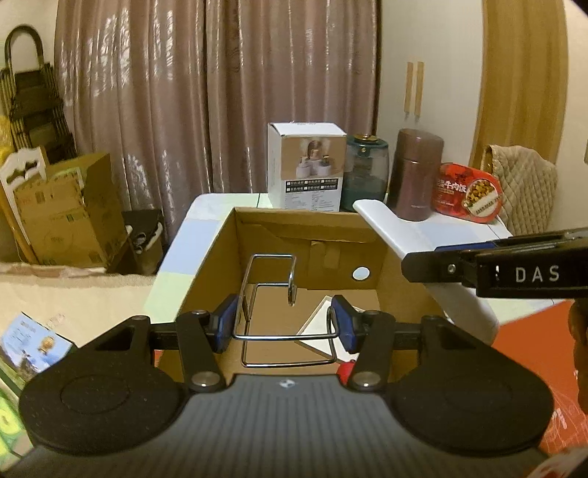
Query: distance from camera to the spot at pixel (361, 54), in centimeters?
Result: ~118.2 centimeters
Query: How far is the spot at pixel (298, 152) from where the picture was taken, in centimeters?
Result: ~49.2 centimeters
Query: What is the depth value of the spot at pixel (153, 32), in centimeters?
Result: ~100.9 centimeters
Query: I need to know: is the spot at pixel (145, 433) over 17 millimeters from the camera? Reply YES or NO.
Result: YES
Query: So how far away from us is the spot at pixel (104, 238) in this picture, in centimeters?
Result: ~90.3 centimeters
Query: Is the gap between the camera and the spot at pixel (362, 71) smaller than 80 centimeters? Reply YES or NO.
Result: NO
